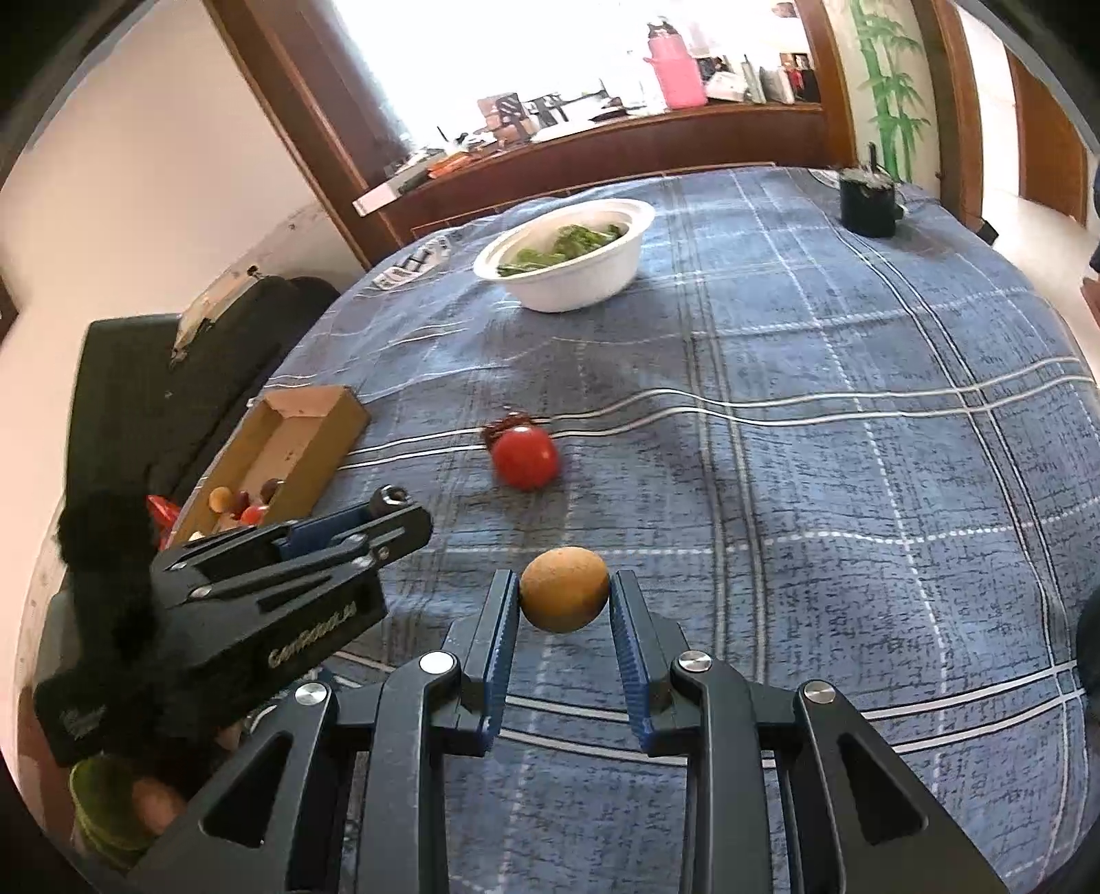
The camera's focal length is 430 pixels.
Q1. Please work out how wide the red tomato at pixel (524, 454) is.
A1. approx. 3.1 centimeters

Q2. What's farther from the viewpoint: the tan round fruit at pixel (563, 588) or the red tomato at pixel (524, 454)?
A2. the red tomato

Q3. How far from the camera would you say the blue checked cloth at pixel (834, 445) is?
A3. approx. 16.9 centimeters

